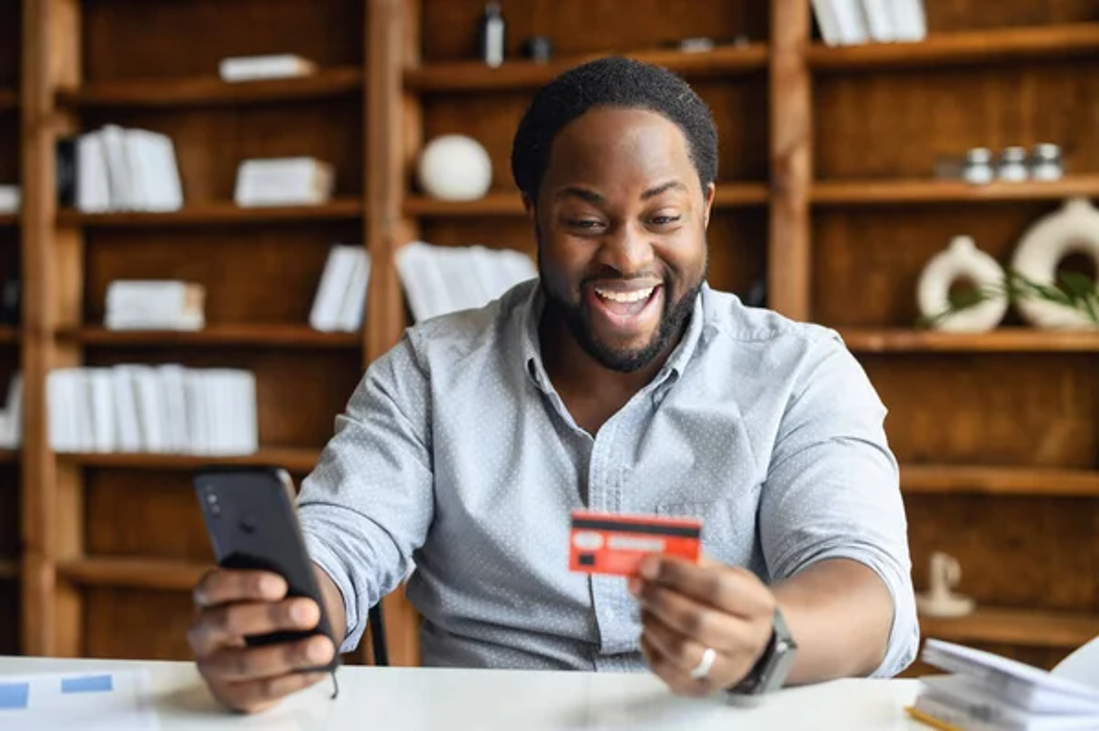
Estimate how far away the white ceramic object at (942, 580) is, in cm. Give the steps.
Edges: (943, 552), (943, 618)
Real span ≈ 16.1 cm
Apparent span = 618 − 552 = 66 px
Focal length ≈ 1150 px
Depth = focal length × real span ÷ apparent span = 1150 × 16.1 ÷ 66 = 280.5 cm
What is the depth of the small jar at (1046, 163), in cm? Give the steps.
Edges: (1046, 142), (1046, 180)
Real span ≈ 9.0 cm
Apparent span = 180 − 142 = 38 px
Depth = focal length × real span ÷ apparent span = 1150 × 9.0 ÷ 38 = 272.4 cm
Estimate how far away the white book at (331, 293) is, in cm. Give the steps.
Edges: (343, 245), (320, 330)
Real span ≈ 24.8 cm
Apparent span = √((343 − 320)² + (330 − 245)²) = 88 px
Depth = focal length × real span ÷ apparent span = 1150 × 24.8 ÷ 88 = 324.1 cm
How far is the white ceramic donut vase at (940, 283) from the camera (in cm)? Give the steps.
Edges: (961, 235), (961, 332)
Real span ≈ 23.9 cm
Apparent span = 332 − 235 = 97 px
Depth = focal length × real span ÷ apparent span = 1150 × 23.9 ÷ 97 = 283.4 cm
